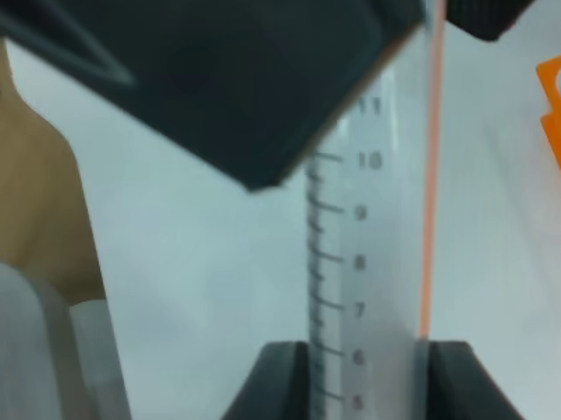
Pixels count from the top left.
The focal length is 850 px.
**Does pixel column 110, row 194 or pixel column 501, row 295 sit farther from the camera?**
Pixel column 110, row 194.

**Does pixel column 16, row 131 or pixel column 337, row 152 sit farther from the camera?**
Pixel column 16, row 131.

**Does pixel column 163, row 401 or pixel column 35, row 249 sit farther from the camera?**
Pixel column 35, row 249.

